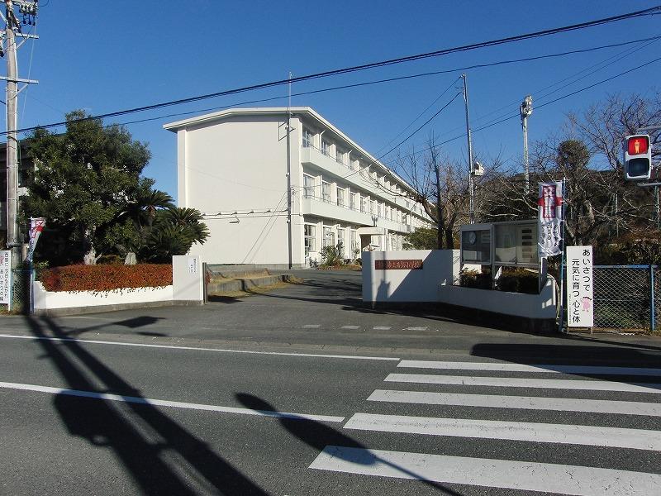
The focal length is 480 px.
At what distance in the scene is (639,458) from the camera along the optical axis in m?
4.05

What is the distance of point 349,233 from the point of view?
47438 millimetres

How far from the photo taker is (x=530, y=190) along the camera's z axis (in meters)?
14.7

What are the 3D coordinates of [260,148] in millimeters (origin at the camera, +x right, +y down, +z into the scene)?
(-5253, -7491, 36094)

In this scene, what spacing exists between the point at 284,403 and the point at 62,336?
7.54m

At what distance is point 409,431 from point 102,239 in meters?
16.4

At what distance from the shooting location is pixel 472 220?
18.9 metres

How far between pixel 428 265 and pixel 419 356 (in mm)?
6291

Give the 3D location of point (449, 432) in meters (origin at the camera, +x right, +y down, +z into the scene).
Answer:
(1.18, 1.83, 4.75)

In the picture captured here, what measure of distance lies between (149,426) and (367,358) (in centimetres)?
424

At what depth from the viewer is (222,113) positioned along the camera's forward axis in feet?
119

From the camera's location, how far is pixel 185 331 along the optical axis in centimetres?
1143

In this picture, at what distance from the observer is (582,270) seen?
32.7 feet

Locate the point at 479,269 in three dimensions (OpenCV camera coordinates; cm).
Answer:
(467, 68, 1501)

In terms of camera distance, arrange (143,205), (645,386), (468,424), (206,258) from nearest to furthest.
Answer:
(468,424) → (645,386) → (143,205) → (206,258)

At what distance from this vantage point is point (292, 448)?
14.4 ft

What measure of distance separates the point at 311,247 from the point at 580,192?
26.1 meters

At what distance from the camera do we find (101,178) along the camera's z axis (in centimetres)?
1675

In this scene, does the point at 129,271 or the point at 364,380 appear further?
the point at 129,271

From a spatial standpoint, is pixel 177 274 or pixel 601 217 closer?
pixel 601 217

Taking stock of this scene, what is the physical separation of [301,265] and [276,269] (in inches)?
72.1

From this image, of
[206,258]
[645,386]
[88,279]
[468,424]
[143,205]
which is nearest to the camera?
[468,424]

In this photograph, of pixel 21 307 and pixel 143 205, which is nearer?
pixel 21 307
